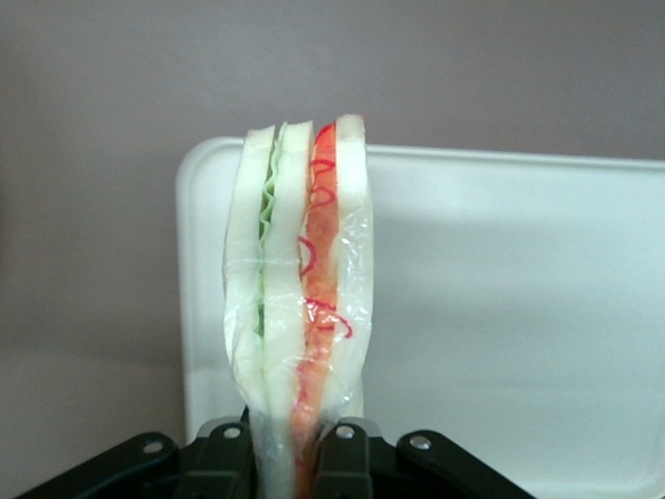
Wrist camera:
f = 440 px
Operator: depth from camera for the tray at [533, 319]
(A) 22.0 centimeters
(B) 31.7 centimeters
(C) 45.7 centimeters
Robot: (B)
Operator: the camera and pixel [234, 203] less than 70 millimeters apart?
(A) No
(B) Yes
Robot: (A)
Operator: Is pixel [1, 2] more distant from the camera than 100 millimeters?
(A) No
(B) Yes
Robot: (B)
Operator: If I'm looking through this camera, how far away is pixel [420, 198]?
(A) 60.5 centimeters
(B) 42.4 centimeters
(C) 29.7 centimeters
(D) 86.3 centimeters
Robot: (C)
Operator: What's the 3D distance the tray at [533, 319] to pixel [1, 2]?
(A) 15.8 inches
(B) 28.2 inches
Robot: (A)
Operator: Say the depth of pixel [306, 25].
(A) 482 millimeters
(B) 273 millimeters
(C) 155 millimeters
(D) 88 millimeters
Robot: (B)
